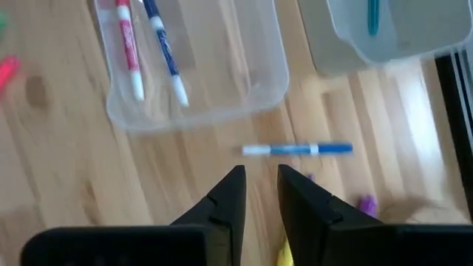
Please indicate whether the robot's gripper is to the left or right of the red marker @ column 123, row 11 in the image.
right
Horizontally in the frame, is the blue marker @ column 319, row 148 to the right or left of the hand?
right
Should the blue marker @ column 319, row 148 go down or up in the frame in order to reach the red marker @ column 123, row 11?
up
